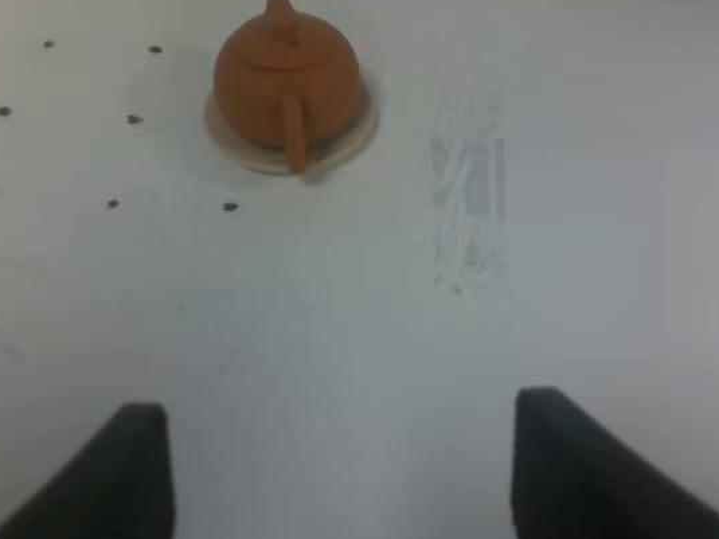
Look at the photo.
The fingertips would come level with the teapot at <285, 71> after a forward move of 14 inches.
